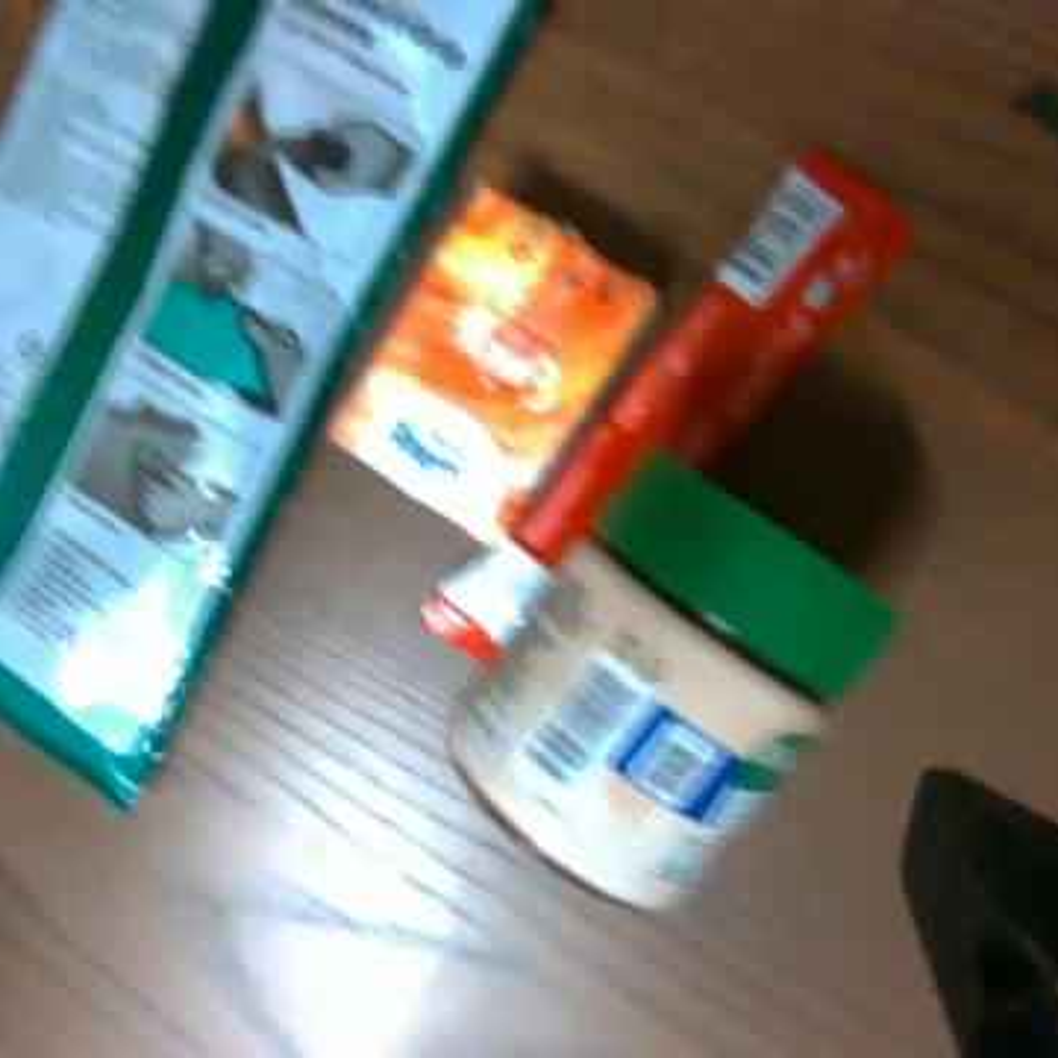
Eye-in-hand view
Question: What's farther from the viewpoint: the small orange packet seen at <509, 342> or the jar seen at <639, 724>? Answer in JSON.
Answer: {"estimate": "small orange packet"}

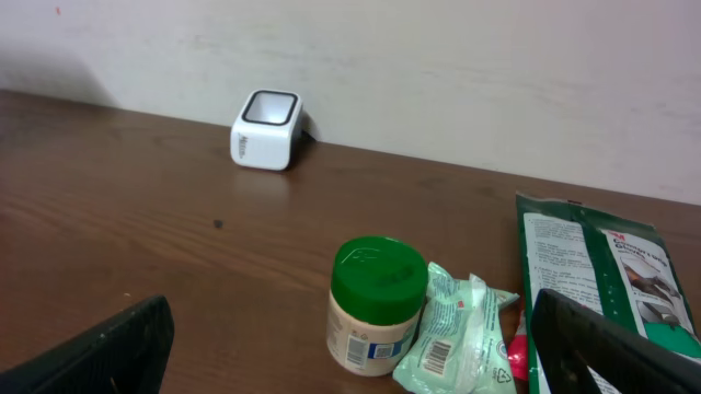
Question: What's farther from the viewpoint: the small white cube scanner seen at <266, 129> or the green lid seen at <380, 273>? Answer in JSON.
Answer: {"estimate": "small white cube scanner"}

